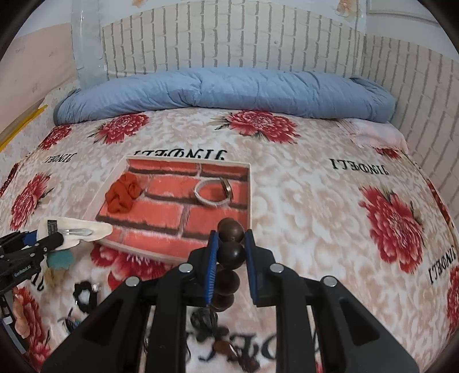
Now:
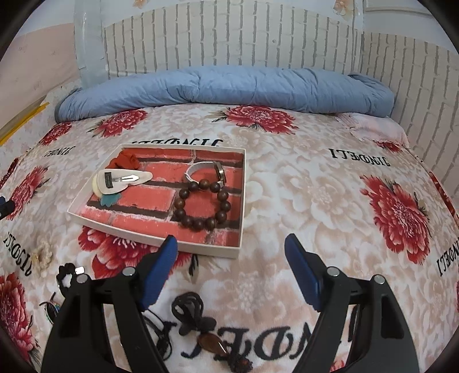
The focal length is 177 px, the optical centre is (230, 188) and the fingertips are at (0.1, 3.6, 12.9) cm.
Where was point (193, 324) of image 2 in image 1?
[209, 331]
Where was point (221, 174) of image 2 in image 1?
[228, 191]
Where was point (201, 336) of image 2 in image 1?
[215, 342]
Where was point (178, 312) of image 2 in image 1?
[195, 323]
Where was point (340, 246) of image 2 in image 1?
[337, 258]
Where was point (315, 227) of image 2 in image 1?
[315, 242]
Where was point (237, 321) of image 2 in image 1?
[246, 328]
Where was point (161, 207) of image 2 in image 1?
[171, 223]
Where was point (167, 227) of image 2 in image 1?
[178, 244]
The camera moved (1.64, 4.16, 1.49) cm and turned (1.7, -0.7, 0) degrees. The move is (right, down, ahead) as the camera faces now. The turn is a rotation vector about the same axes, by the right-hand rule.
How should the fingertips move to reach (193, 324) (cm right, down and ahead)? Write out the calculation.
Match in image 1: (209, 331)
Lens distortion: too large to triangulate
Estimated depth ≈ 15.0 cm
Right of the camera ≈ -4.1 cm
Down from the camera ≈ 15.1 cm
Offset = (right, down, depth) - fingertips = (-4.1, 15.1, 15.0) - (0.1, 3.6, 12.9) = (-4.2, 11.5, 2.1) cm
Would the fingertips close on that exact spot? no
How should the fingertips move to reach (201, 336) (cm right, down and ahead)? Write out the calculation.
Match in image 1: (215, 342)
Lens distortion: too large to triangulate
Estimated depth ≈ 15.3 cm
Right of the camera ≈ -3.4 cm
Down from the camera ≈ 17.7 cm
Offset = (right, down, depth) - fingertips = (-3.4, 17.7, 15.3) - (0.1, 3.6, 12.9) = (-3.5, 14.1, 2.4) cm
Would the fingertips close on that exact spot? no
